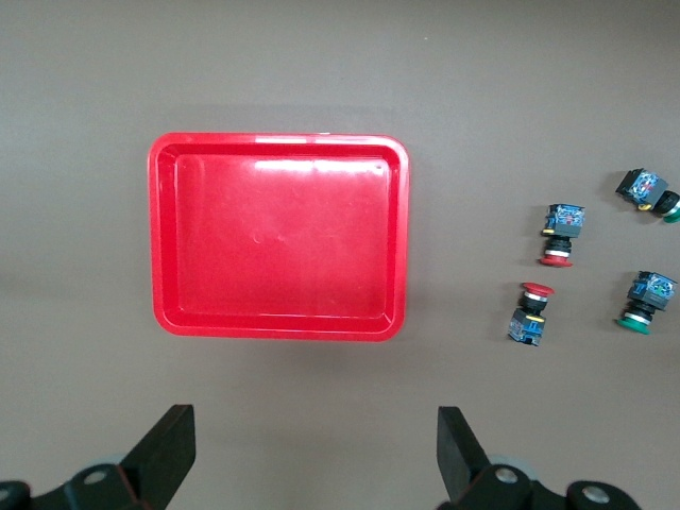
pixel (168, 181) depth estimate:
0.539 meters
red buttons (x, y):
(530, 315)
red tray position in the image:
(278, 143)
